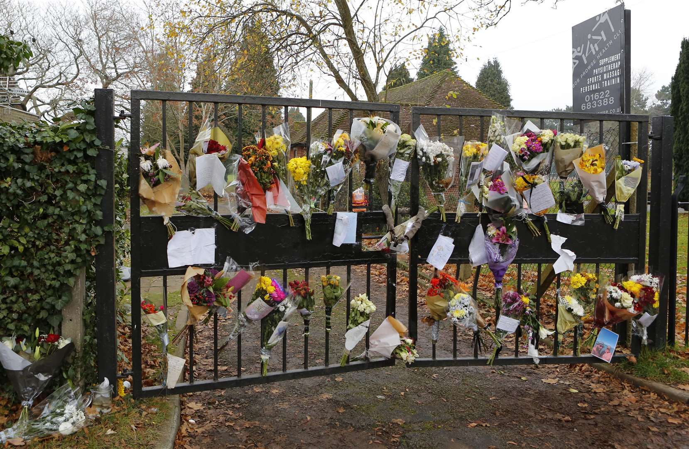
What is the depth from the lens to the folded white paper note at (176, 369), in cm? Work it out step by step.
Opposite edges: (176, 355), (168, 388)
True size parallel to the image plane ≈ 23.1 cm
Size in the image = √((176 - 168)² + (388 - 355)²) = 34 px
Focal length ≈ 490 px
Depth = focal length · true size / size in the image = 490 · 23.1 / 34 = 332.9 cm
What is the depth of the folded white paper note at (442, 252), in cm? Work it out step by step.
Opposite edges: (449, 237), (433, 267)
True size parallel to the image plane ≈ 25.8 cm
Size in the image = √((449 - 433)² + (267 - 237)²) = 34 px
Depth = focal length · true size / size in the image = 490 · 25.8 / 34 = 371.8 cm
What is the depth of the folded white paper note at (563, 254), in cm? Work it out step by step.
Opposite edges: (553, 234), (556, 274)
True size parallel to the image plane ≈ 32.7 cm
Size in the image = √((556 - 553)² + (274 - 234)²) = 40 px
Depth = focal length · true size / size in the image = 490 · 32.7 / 40 = 400.6 cm
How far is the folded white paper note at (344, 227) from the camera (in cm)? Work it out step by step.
Opposite edges: (342, 211), (340, 246)
True size parallel to the image plane ≈ 25.2 cm
Size in the image = √((342 - 340)² + (246 - 211)²) = 35 px
Depth = focal length · true size / size in the image = 490 · 25.2 / 35 = 352.8 cm
